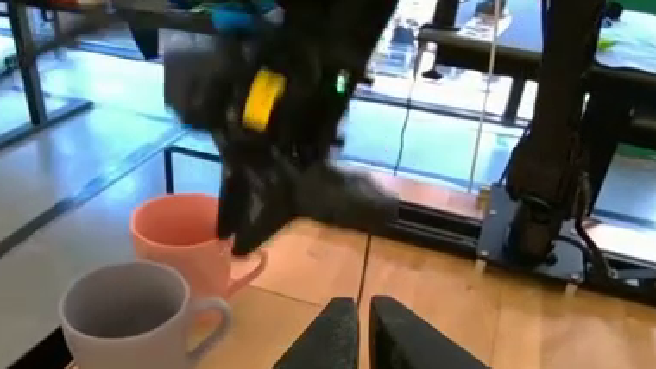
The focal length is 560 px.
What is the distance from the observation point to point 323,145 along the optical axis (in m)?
0.318

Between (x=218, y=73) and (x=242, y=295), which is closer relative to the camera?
(x=218, y=73)

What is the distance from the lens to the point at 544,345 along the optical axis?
593 mm

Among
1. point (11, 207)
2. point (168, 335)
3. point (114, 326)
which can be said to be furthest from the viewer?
point (11, 207)

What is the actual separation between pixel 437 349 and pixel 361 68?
0.244m

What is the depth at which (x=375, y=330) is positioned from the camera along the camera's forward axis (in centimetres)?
9.2

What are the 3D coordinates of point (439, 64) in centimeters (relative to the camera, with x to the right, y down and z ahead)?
(23.5, -25.2, 121.2)

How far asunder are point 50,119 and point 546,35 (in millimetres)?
3010

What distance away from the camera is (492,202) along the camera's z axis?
0.805m

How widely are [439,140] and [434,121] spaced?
0.945 ft

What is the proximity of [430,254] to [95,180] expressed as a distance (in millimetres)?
2150

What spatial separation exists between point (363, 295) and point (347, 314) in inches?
21.91

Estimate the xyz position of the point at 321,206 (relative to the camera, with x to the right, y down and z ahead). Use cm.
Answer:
(-0.4, 1.2, 29.8)

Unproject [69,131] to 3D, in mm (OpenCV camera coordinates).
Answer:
(-1375, -278, 2937)

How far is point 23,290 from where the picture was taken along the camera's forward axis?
1.815m

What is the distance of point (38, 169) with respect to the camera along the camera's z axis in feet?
8.365

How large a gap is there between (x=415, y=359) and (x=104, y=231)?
2274 mm

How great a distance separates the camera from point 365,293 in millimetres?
644

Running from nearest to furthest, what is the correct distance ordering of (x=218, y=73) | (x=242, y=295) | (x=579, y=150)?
(x=218, y=73) → (x=242, y=295) → (x=579, y=150)

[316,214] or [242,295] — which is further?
[242,295]

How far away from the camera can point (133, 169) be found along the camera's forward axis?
2631mm

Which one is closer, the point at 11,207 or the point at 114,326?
the point at 114,326

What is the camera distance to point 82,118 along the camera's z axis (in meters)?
3.086
